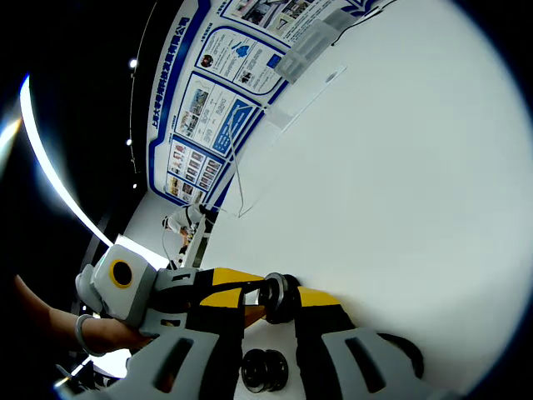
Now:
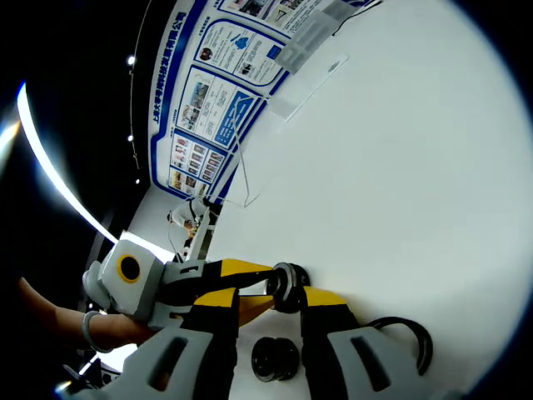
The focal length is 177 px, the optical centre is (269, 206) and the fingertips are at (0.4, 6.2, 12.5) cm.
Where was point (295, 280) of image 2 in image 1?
[287, 291]
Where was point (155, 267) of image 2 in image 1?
[147, 274]
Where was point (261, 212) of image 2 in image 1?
[254, 222]
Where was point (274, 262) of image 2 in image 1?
[266, 273]
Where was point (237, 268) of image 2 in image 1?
[229, 277]
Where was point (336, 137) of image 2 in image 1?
[332, 148]
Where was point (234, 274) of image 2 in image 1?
[226, 283]
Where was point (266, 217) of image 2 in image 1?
[260, 228]
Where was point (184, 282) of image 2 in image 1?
[176, 290]
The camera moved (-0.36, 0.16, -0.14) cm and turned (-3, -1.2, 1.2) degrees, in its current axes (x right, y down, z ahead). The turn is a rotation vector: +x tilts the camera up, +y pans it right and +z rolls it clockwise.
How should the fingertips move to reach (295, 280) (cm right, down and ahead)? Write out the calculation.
In image 1: (287, 291)
Lens distortion: small
Without the rotation = (287, 291) rotated by (3, 1.2, -1.2) degrees = (292, 280)
Shift in x = 292 - 295 = -3 px, too small to triangulate
Depth by eye ~ 12.3 cm
Right of the camera ~ 2.0 cm
Down from the camera ~ 5.6 cm
From the fingertips = (right, down, depth) - fingertips = (2.0, 5.6, 12.3) - (0.4, 6.2, 12.5) = (1.6, -0.6, -0.2) cm
Between the fingers? yes
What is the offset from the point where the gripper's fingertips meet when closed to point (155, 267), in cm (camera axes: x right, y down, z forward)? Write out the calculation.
In image 1: (147, 274)
Lens distortion: too large to triangulate
Depth by eye ~ 14.3 cm
Right of the camera ~ -11.5 cm
Down from the camera ~ 6.2 cm
From the fingertips = (right, down, depth) - fingertips = (-11.5, 6.2, 14.3) - (0.4, 6.2, 12.5) = (-11.9, 0.0, 1.8) cm
Between the fingers? no
